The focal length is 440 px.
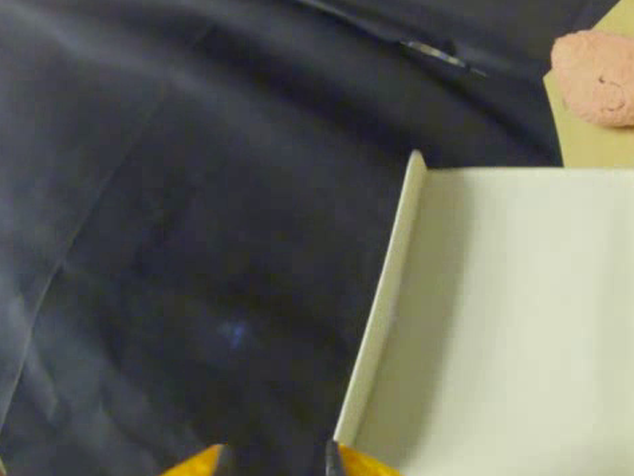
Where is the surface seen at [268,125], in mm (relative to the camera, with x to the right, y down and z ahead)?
(-71, -201, 658)

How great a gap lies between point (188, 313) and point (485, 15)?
789 mm

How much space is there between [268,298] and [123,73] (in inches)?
19.42

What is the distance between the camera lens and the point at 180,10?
71.2 centimetres

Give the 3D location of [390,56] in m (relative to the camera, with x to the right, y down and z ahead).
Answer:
(0.142, -0.389, 0.753)

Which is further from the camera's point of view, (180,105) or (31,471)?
(180,105)

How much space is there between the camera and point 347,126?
691 millimetres

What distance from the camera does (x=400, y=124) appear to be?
0.725 m

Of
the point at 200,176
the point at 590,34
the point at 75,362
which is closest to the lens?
the point at 590,34

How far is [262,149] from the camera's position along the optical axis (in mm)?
650

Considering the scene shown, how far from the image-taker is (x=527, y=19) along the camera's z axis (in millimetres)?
662

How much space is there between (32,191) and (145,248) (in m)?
0.213

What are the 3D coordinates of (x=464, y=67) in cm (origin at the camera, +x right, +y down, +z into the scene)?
(30.1, -39.9, 79.7)

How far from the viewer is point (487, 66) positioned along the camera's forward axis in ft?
2.606

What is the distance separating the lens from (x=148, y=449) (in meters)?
0.477

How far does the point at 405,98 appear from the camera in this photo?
73.5 cm

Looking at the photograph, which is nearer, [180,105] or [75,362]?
[75,362]

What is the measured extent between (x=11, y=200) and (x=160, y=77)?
329mm

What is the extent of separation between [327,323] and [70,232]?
39.3 centimetres

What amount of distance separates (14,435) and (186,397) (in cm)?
27.3

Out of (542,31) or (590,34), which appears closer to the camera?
(590,34)

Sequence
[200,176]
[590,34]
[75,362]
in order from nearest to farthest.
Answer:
1. [590,34]
2. [75,362]
3. [200,176]

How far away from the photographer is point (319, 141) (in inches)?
26.10
